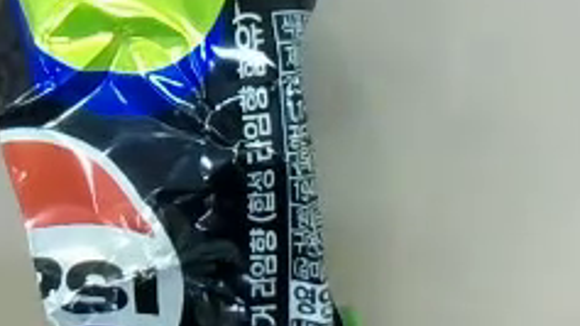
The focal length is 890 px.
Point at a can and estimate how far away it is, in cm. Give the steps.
Pixel: (148, 35)
Edge pixels: (36, 272), (324, 261)
Size in the image = √((324 - 36)² + (272 - 261)²) = 288 px
Real size ≈ 4.2 cm
Depth = focal length × real size / size in the image = 890 × 4.2 / 288 = 13.0 cm
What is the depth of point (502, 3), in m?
0.17
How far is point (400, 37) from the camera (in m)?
0.17
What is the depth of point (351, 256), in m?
0.18
